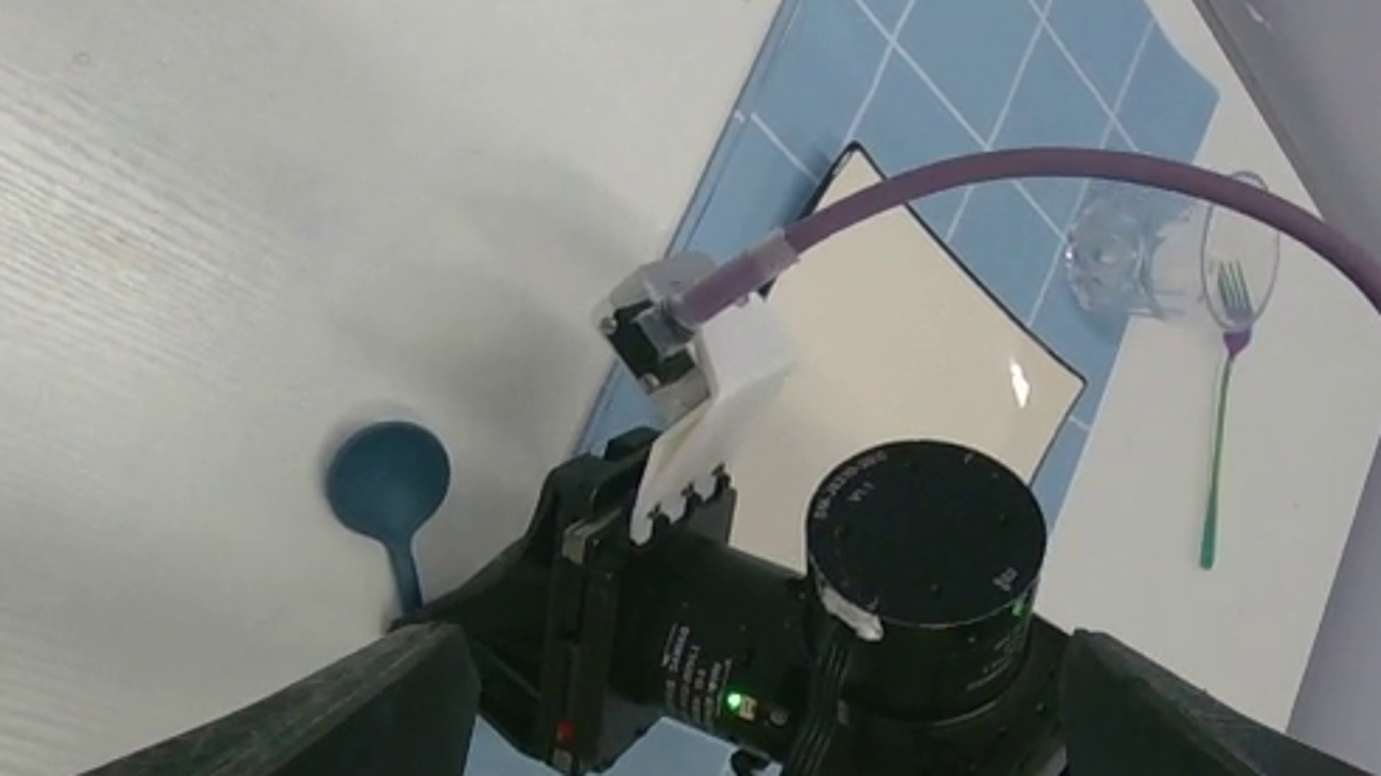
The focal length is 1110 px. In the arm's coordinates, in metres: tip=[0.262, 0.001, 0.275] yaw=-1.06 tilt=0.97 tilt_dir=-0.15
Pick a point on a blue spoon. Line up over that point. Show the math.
Blue spoon: at (386, 476)
Where the gripper would land: (227, 455)
Offset right in the picture ≈ 0.049 m
Offset up in the picture ≈ -0.011 m
Picture right, in the arm's axes = (cos(yaw), sin(yaw)) = (cos(-1.06), sin(-1.06)) = (0.489, -0.872)
Picture up, in the arm's axes = (-sin(yaw), cos(yaw)) = (0.872, 0.489)
Move = offset right · picture right + offset up · picture up = 0.049 · (0.489, -0.872) + (-0.011) · (0.872, 0.489) = (0.014, -0.048) m
New position = tip + move = (0.262, 0.001) + (0.014, -0.048) = (0.276, -0.047) m
Distance to move = √(0.014² + (-0.048)²) = 0.050 m
Already lined up (within 0.02 m)? 0.050 ≥ 0.02, so no
